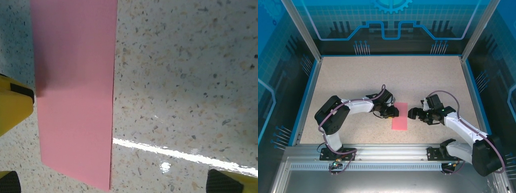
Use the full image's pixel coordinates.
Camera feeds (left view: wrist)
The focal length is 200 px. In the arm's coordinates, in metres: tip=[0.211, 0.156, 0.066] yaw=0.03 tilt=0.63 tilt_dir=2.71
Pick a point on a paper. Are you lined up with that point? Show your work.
Paper: at (75, 85)
Going straight down, the gripper lands at: (158, 142)
Gap right in the image: about -0.079 m
Gap up in the image: about 0.038 m
Image right, in the arm's axes = (cos(yaw), sin(yaw)) = (cos(0.03), sin(0.03)) = (1.000, 0.030)
Image up, in the arm's axes = (-sin(yaw), cos(yaw)) = (-0.030, 1.000)
Move = gap right * image right + gap up * image up = -0.079 * (1.000, 0.030) + 0.038 * (-0.030, 1.000) = (-0.080, 0.036) m
Target = tip + move = (0.211, 0.156) + (-0.080, 0.036) = (0.131, 0.192) m
Length of the move = sqrt((-0.080)^2 + 0.036^2) = 0.088 m
Lined up (within 0.02 m)? 0.088 >= 0.02, so no
